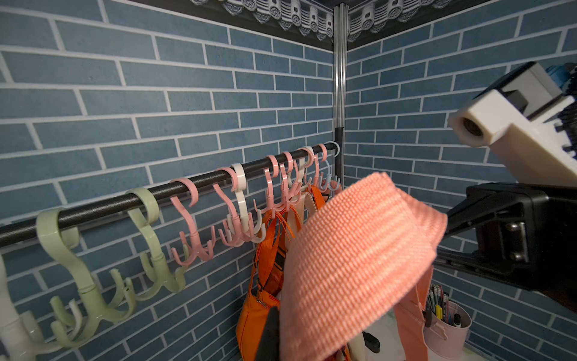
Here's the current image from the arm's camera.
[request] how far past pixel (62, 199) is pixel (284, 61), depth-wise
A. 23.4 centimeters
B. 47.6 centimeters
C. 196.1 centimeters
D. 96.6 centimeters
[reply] A
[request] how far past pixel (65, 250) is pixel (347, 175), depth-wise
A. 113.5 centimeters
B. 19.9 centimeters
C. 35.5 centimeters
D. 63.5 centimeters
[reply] D
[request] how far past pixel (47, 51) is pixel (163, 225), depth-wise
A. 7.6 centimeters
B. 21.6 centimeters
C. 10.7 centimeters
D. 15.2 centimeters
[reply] D
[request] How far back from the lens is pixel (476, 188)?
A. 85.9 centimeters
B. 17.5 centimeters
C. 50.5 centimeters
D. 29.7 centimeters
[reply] B
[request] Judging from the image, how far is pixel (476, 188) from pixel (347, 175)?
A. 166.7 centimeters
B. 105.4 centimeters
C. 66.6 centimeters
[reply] C
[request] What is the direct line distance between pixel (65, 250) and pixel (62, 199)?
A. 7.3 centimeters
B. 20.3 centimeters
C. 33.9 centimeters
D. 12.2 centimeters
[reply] B
